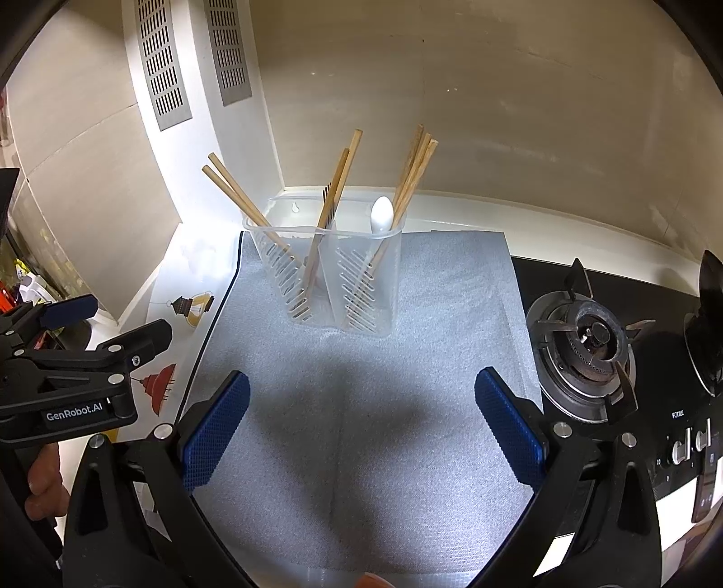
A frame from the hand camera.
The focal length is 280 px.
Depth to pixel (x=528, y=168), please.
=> around 367 mm
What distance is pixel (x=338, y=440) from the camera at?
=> around 250 mm
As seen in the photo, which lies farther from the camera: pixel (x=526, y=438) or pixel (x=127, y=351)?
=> pixel (x=127, y=351)
